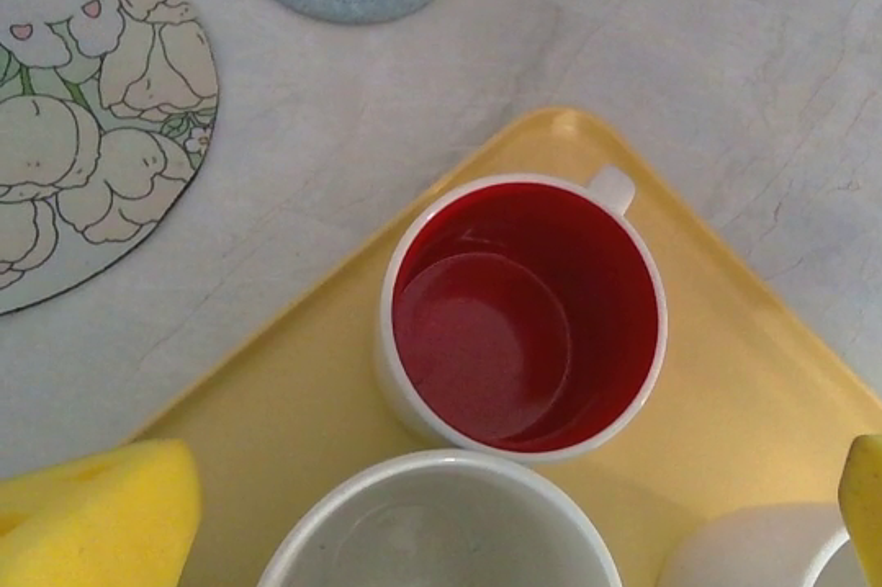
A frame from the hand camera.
Vertical direction of the red-lined cup at (521,342) from the white cup at (460,535) in the frame: up
The gripper backs away from the white cup at (460,535) by moving to the right.
